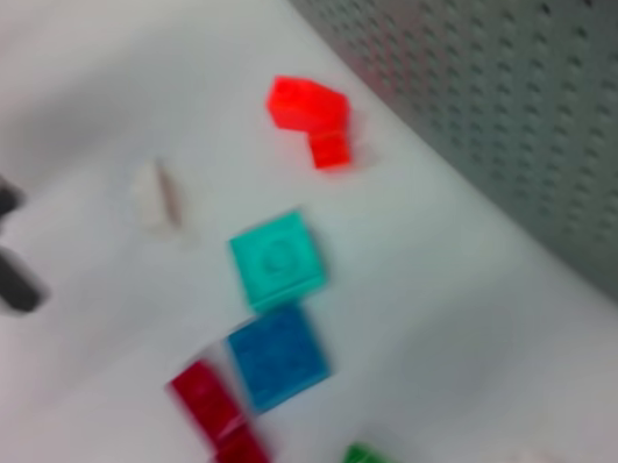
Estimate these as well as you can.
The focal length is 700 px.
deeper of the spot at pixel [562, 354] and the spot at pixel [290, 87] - the spot at pixel [290, 87]
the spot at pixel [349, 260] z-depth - 29 centimeters
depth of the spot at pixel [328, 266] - 29 centimeters
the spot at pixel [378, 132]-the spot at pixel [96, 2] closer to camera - the spot at pixel [378, 132]
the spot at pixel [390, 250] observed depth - 28 centimeters
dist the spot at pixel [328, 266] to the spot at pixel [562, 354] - 10 centimeters
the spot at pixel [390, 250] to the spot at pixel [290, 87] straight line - 8 centimeters
